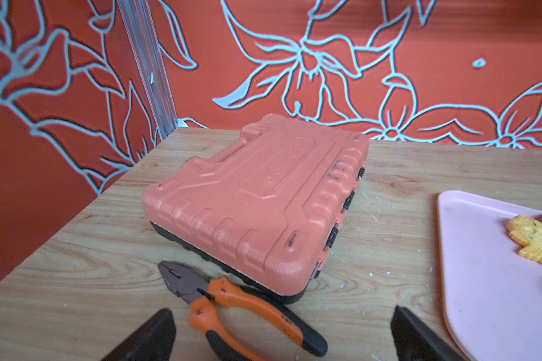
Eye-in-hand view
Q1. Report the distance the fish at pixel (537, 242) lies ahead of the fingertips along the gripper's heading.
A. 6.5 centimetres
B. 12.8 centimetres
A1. B

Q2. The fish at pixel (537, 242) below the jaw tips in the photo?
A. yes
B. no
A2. B

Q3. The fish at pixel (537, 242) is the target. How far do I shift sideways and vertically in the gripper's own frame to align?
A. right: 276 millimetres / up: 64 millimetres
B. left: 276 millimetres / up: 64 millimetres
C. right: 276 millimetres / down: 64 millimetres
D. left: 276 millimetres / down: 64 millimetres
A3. C

